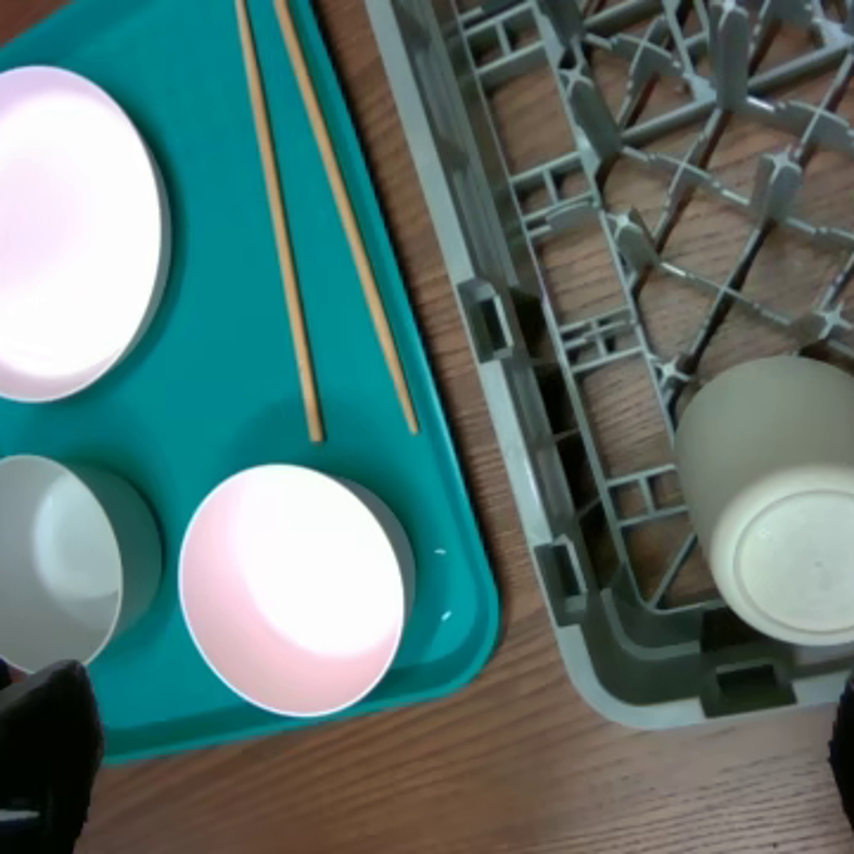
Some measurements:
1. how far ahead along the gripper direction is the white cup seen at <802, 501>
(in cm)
Around 10.6 centimeters forward.
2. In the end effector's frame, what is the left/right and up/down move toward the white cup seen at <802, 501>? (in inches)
Move the gripper 3.5 inches right and 1.3 inches down.
